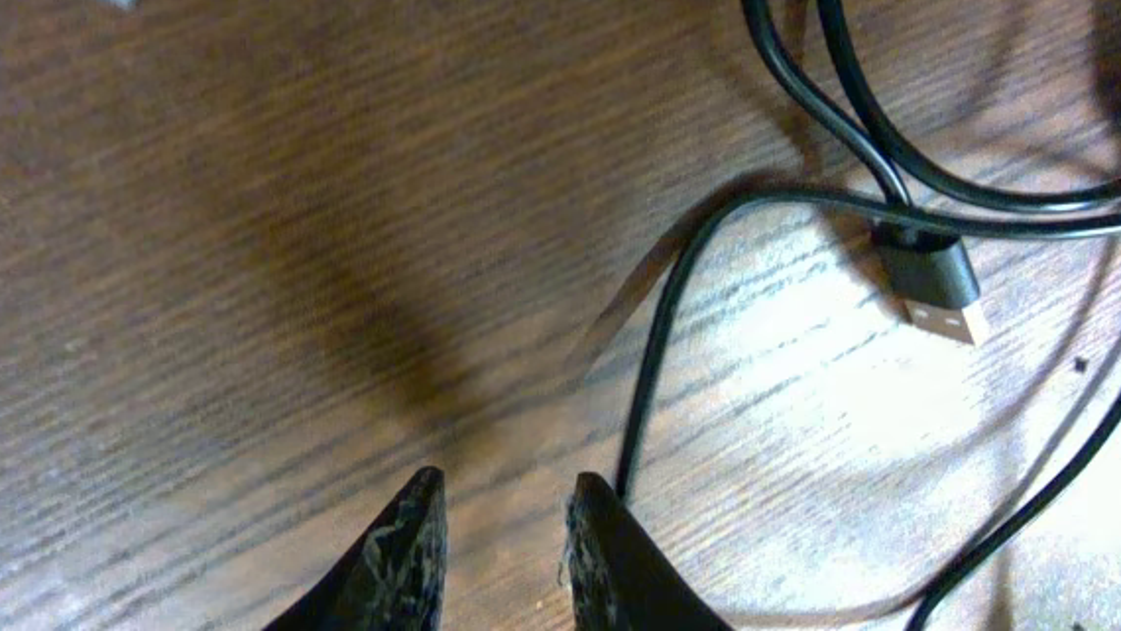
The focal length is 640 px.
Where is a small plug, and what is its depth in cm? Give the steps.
Location: (925, 258)
Opposite edges: (900, 296), (970, 266)
Span in the image = sqrt((970 - 900)**2 + (296 - 266)**2) = 76 px
Physical span ~ 1.4 cm
Depth = focal length * physical span / span in the image = 640 * 1.4 / 76 = 11.8 cm
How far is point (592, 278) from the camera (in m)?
0.106
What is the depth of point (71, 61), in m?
0.076
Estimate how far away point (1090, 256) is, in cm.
14.7
